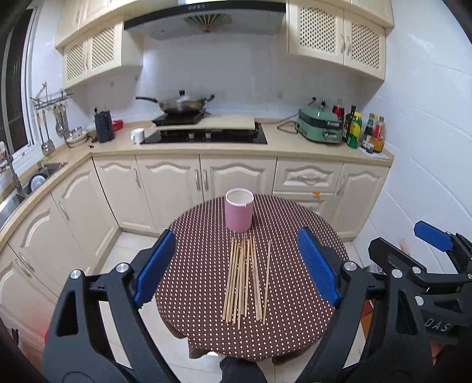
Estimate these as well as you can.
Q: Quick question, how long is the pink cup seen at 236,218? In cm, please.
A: 13.6 cm
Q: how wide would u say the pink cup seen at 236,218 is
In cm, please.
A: 8.1 cm
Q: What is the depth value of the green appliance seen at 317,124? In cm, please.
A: 99.1 cm
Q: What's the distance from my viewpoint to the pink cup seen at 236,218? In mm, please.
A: 528 mm
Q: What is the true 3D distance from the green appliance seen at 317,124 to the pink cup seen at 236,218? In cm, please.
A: 81.2 cm
